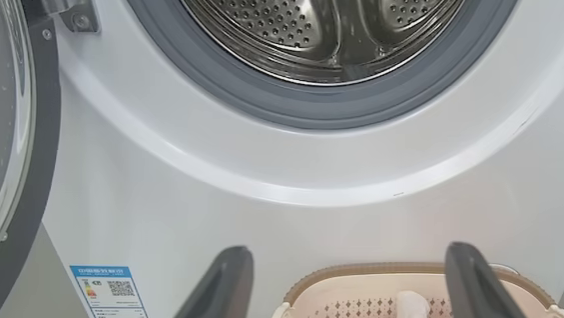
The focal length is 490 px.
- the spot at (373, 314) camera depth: 573 mm
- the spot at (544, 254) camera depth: 515 mm
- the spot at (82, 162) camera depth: 519 mm
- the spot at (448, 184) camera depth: 489 mm
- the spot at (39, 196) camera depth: 379 mm
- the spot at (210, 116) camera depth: 505 mm
